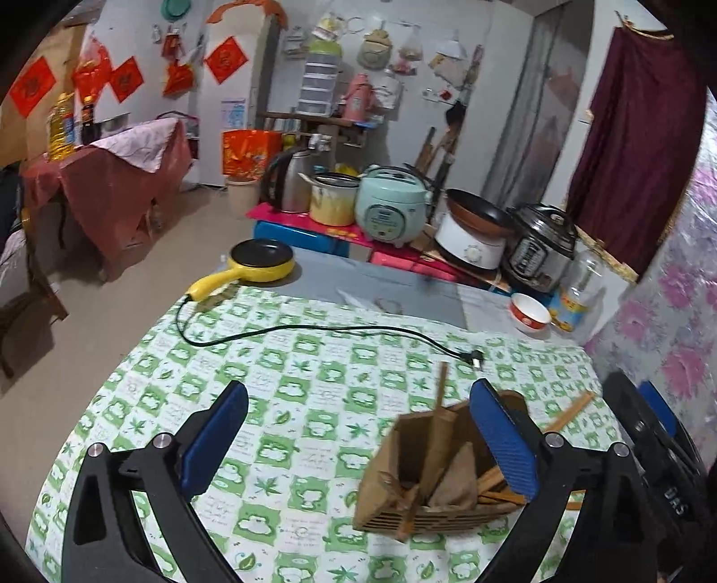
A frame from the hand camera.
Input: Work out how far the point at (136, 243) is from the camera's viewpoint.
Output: 1277 mm.
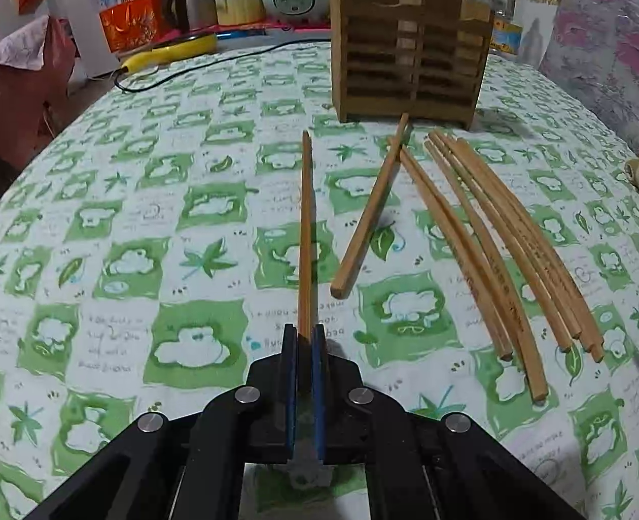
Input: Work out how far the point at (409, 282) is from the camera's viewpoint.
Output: 151 mm.
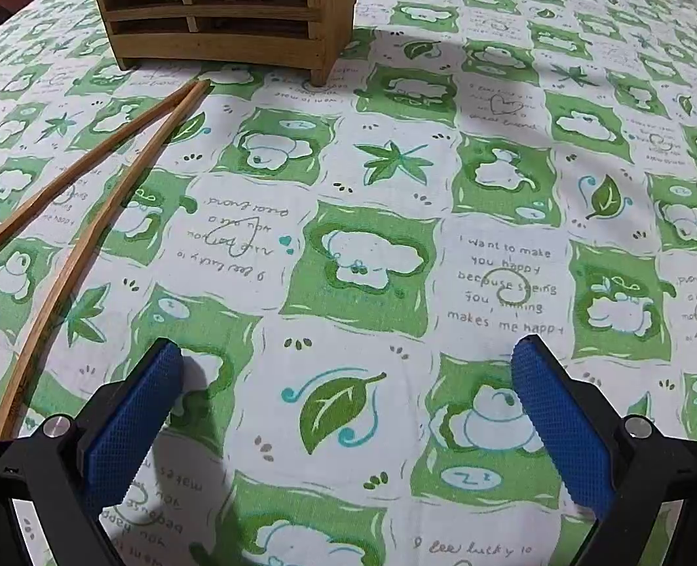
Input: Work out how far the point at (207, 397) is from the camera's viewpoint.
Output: 108 mm.
